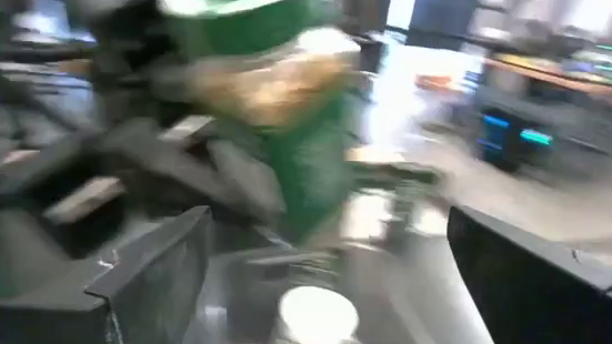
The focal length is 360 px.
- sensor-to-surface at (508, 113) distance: 3.08 m
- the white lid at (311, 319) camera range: 0.27 m
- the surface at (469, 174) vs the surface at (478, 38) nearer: the surface at (469, 174)
